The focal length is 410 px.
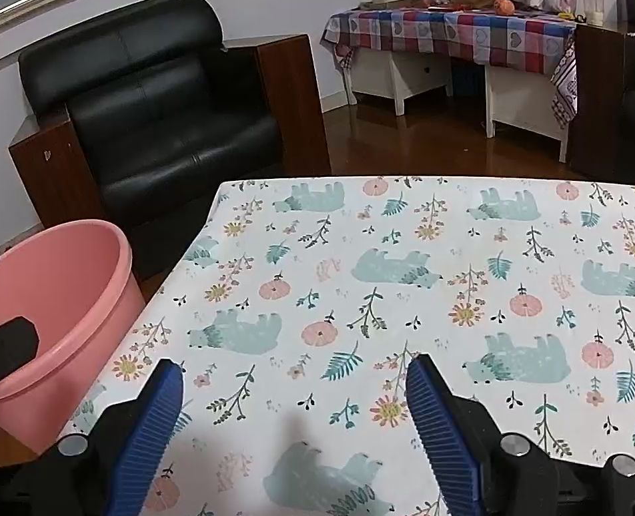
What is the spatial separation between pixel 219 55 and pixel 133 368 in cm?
127.5

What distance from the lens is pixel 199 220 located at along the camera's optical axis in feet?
3.826

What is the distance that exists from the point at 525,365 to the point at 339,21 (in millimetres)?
2092

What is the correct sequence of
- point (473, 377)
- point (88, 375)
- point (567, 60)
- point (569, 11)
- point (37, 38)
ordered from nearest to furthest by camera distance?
point (473, 377), point (88, 375), point (567, 60), point (37, 38), point (569, 11)

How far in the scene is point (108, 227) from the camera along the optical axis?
347mm

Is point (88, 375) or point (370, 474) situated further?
point (88, 375)

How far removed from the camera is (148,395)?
95mm

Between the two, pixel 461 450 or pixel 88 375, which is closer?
pixel 461 450

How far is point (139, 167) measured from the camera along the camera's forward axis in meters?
1.024

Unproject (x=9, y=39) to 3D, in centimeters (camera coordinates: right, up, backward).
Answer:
(-117.1, 84.6, -107.7)

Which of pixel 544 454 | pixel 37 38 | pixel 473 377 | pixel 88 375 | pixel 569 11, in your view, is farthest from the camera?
pixel 569 11

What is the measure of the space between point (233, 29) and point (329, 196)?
1670 mm

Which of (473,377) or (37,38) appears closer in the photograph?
(473,377)

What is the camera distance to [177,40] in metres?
1.349

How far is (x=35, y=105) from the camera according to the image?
114.2 centimetres

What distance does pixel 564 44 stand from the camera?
1.066 meters

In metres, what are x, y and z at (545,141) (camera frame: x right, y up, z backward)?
(0.968, 0.485, -1.499)

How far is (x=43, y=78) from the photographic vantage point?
3.703ft

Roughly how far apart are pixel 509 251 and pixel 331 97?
207.0 centimetres

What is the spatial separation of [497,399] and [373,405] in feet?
0.228

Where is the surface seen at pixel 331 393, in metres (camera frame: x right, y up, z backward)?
(0.009, -0.077, -0.227)

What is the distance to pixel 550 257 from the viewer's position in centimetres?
28.0

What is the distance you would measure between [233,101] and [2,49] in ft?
3.226
